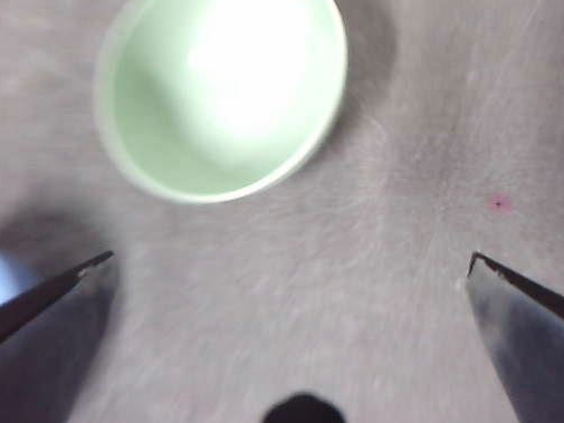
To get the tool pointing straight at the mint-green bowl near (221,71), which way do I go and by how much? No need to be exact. Move 4 centimeters to the left and 2 centimeters up to align with the mint-green bowl near (221,71).
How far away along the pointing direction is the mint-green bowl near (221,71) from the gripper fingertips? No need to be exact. 19 centimeters in the pointing direction.
